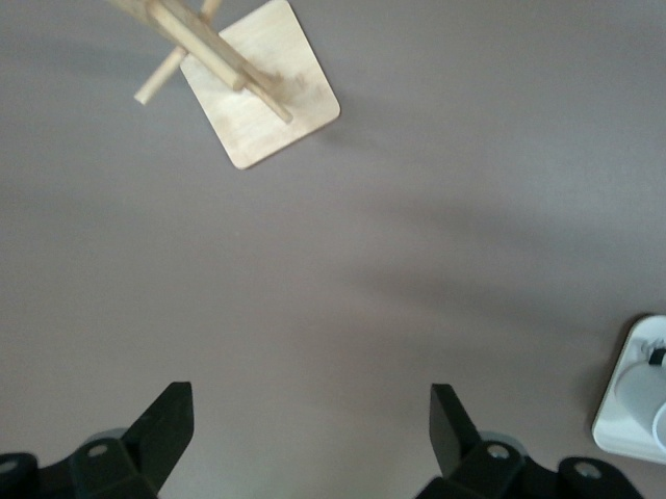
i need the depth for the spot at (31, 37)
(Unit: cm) 53.5 centimeters
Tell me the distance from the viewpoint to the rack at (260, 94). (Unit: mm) 382 millimeters
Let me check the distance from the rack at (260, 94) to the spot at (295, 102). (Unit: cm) 15.0 centimeters
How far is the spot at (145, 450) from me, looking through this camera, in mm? 116 millimeters
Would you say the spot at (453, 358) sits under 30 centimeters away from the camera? nope
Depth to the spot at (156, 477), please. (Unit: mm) 123 millimeters
